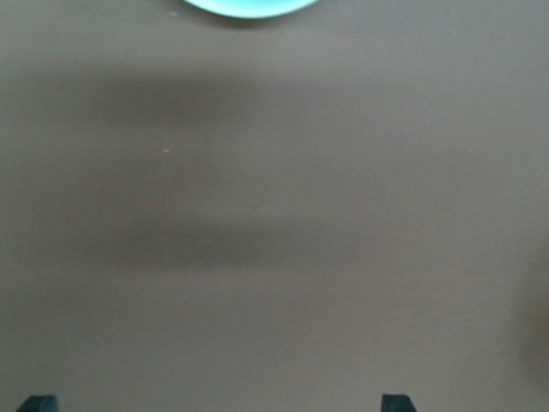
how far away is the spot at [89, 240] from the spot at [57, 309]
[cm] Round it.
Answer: approximately 6 centimeters
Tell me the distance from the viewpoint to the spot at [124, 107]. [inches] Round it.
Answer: approximately 13 inches
